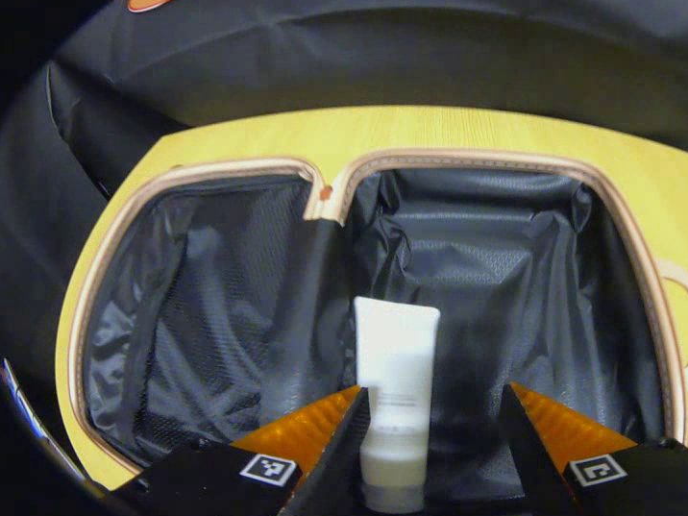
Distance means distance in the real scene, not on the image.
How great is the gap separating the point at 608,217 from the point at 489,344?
147 millimetres

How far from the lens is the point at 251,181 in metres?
0.248

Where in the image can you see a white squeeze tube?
(397,397)

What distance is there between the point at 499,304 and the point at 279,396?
162 millimetres

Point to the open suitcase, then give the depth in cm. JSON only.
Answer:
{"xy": [647, 271], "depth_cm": 12.1}

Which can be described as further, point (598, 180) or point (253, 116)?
point (253, 116)

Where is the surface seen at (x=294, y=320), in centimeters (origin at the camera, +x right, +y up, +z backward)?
(-2.8, -3.7, -16.1)

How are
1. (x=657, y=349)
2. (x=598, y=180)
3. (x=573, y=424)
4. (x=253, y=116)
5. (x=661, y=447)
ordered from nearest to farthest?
1. (x=661, y=447)
2. (x=573, y=424)
3. (x=657, y=349)
4. (x=598, y=180)
5. (x=253, y=116)

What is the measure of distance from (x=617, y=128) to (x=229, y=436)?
61.2 cm

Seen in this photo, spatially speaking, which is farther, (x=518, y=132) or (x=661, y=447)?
(x=518, y=132)

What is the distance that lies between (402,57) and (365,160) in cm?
19.5

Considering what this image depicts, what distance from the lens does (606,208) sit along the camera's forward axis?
16.6 centimetres

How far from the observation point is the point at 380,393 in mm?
152

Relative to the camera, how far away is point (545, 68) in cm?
23.7

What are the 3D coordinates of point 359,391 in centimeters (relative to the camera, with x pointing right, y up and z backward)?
(0.4, -7.6, -14.2)

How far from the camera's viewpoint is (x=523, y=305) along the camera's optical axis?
189 mm

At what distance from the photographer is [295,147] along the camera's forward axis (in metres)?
0.351

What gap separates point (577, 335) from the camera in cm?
16.5

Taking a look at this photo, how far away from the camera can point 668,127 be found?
222mm
